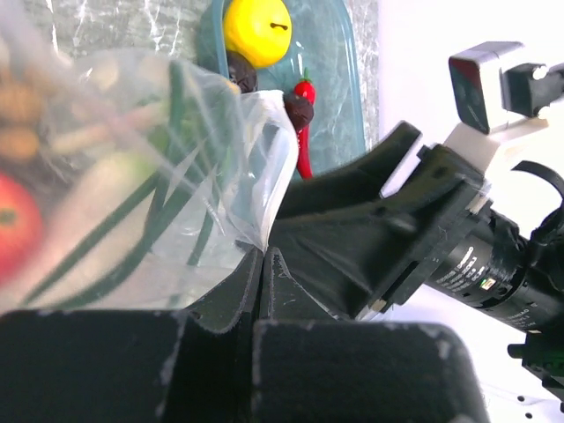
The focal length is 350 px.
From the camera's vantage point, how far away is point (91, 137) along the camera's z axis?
0.289m

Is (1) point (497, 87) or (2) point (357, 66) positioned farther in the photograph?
(2) point (357, 66)

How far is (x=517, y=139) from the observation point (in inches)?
6.67

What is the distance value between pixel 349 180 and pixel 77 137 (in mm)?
224

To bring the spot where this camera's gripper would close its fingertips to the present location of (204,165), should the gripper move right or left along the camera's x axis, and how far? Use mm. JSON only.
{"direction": "left", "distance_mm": 61}

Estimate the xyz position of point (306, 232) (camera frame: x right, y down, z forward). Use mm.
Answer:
(14, 10, 186)

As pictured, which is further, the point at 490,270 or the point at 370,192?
the point at 370,192

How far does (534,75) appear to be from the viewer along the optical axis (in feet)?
0.523

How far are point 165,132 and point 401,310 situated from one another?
0.726 meters

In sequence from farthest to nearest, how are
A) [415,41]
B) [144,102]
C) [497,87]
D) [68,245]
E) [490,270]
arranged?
[415,41] > [144,102] > [68,245] > [490,270] > [497,87]

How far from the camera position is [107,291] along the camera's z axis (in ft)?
0.961

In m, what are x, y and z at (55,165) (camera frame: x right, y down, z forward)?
(-0.180, -0.039, 0.274)

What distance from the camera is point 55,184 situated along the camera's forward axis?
0.898 feet

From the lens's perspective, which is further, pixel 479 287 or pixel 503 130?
pixel 479 287

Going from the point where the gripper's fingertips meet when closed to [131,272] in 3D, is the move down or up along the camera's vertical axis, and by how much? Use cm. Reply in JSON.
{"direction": "down", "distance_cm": 3.4}

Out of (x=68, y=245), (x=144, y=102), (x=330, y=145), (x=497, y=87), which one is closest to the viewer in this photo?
(x=497, y=87)

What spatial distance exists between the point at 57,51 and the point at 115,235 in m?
0.160

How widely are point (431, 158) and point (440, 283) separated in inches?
2.94

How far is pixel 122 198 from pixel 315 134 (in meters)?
0.349

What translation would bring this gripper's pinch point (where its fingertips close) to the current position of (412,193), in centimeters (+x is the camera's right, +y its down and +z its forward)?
(7.0, -2.8, 1.9)

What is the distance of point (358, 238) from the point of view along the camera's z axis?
18.4 centimetres

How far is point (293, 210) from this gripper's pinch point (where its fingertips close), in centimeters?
8.0

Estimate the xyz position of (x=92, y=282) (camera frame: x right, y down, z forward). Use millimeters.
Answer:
(-158, 58, 287)

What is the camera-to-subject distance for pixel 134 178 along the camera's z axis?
301 millimetres

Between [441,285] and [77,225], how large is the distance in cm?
27.5

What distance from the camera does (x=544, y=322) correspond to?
0.209 metres

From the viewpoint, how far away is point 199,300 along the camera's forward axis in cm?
8.6
